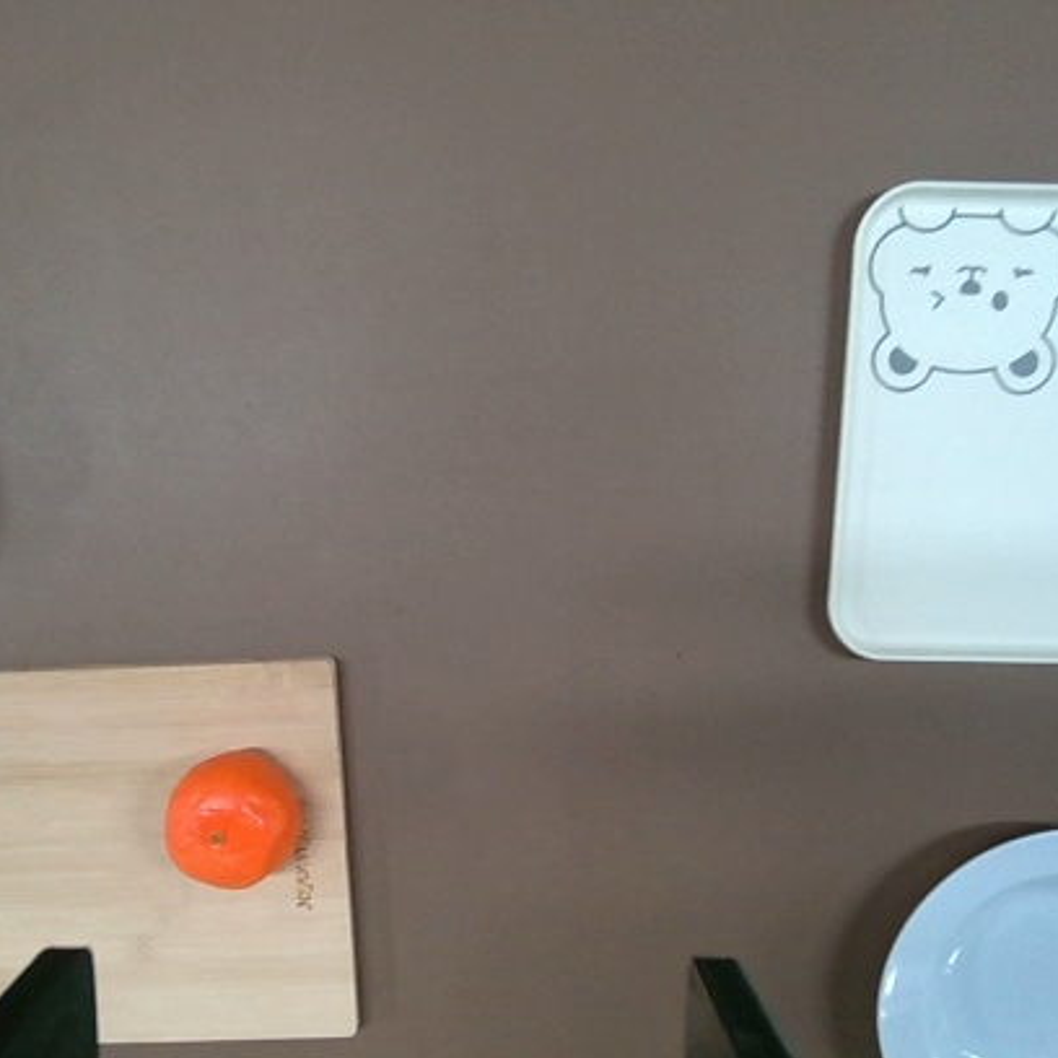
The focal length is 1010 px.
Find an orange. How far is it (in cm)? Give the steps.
Location: (232, 810)
Edges: (167, 819), (302, 819)
Apparent size = 302 - 167 = 135 px
Real size ≈ 7.3 cm
Depth = focal length × real size / apparent size = 1010 × 7.3 / 135 = 54.6 cm
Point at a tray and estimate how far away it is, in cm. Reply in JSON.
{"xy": [1056, 493], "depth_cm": 57.7}
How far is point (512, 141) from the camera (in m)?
0.553
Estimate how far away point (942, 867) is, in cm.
61.7
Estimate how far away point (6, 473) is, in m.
0.585
